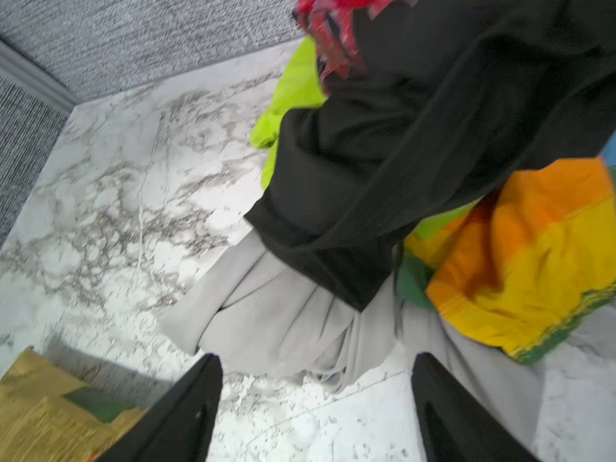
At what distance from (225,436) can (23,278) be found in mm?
481

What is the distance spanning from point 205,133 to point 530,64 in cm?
41.3

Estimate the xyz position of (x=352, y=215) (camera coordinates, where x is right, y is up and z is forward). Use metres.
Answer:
(0.022, 0.007, 0.124)

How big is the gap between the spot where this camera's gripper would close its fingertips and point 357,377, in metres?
0.137

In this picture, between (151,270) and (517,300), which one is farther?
(151,270)

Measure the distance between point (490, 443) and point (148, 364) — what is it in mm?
352

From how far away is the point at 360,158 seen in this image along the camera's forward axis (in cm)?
14.9

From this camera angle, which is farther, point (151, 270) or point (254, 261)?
point (151, 270)

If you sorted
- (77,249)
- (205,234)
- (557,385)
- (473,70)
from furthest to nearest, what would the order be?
(77,249) > (205,234) > (557,385) > (473,70)

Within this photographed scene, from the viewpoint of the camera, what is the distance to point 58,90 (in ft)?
2.084

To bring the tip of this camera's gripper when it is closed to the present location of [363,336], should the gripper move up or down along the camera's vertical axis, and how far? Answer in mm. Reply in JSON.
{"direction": "down", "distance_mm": 28}

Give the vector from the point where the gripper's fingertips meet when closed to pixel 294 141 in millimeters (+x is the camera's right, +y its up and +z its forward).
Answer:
(-11, 99, 63)

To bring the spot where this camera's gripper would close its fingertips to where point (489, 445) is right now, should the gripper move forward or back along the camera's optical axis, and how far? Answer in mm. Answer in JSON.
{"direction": "back", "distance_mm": 39}

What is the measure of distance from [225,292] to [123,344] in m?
0.224

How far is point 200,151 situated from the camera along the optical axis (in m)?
0.407

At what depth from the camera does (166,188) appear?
0.406 meters

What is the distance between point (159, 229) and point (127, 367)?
0.165 m

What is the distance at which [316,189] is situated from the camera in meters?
0.155

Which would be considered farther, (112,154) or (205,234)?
(112,154)

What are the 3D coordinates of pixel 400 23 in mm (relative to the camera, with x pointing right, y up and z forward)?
(47, 99, 126)

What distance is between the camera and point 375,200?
11.8 centimetres

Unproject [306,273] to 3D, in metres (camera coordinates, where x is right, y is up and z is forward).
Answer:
(-0.001, -0.030, 0.196)

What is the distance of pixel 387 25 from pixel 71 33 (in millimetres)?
690

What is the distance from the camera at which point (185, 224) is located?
36.2cm

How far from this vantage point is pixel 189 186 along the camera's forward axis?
38.6 centimetres

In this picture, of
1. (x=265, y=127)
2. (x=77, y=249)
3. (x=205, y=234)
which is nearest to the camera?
(x=265, y=127)

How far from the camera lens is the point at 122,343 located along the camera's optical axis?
0.335m
